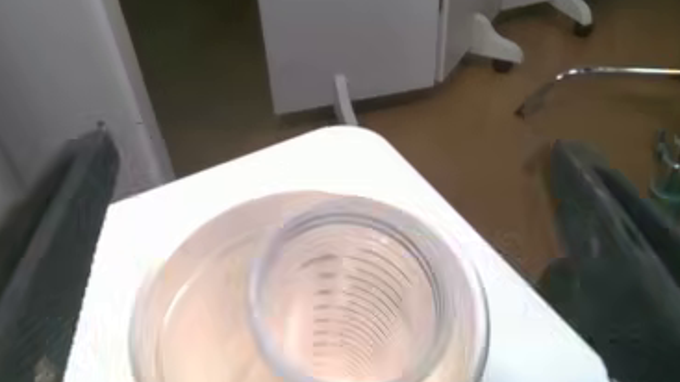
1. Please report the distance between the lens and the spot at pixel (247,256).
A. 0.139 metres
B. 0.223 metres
A.
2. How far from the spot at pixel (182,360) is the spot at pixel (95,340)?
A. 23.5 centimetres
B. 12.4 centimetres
B.
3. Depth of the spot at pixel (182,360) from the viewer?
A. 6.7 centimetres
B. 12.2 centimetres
B.
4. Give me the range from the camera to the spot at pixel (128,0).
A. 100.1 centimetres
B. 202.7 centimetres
B.
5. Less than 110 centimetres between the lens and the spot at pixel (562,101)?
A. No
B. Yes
A.
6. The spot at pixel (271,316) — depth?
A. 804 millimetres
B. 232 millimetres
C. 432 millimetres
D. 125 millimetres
D.
